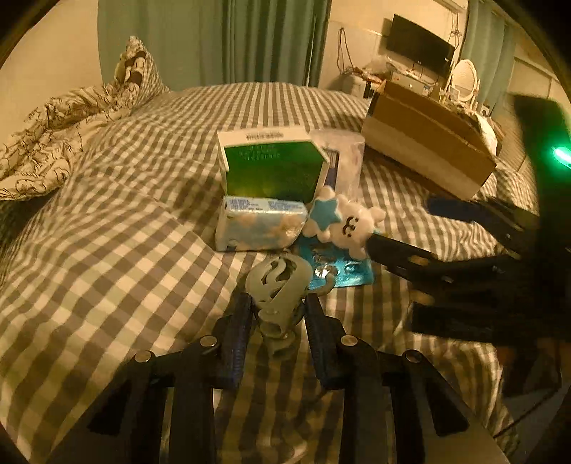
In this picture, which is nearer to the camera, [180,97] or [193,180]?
[193,180]

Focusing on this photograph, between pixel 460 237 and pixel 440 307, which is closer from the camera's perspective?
pixel 440 307

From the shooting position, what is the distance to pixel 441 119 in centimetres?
30.4

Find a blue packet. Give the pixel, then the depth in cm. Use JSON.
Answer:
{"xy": [342, 271], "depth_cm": 19.7}

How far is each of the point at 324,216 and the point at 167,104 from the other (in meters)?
0.484

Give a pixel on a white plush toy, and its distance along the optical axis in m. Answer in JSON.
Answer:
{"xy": [342, 221], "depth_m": 0.185}

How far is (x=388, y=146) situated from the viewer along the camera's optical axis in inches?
10.68

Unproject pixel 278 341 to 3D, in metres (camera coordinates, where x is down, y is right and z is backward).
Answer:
(0.055, 0.001, -0.117)

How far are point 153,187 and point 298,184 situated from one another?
6.41 inches

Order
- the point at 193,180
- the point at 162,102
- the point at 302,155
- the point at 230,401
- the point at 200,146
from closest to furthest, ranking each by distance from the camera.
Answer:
the point at 230,401
the point at 302,155
the point at 193,180
the point at 200,146
the point at 162,102

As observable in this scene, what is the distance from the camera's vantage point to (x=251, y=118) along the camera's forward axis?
0.348m

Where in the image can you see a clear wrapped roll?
(344, 156)

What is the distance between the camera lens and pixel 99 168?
196 millimetres

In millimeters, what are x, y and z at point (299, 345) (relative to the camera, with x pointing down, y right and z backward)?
(72, 16, -146)

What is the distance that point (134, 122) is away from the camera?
26.9cm

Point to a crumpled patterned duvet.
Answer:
(54, 136)

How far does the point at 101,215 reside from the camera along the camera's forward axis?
0.135m

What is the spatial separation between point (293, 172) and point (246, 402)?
6.58 inches

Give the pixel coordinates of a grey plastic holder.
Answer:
[276, 282]

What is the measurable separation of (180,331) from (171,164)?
0.226 metres

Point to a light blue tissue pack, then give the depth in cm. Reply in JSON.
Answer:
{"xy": [261, 222], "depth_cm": 17.1}

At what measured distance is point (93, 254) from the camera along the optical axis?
0.101 metres

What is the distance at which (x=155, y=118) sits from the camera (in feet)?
1.006
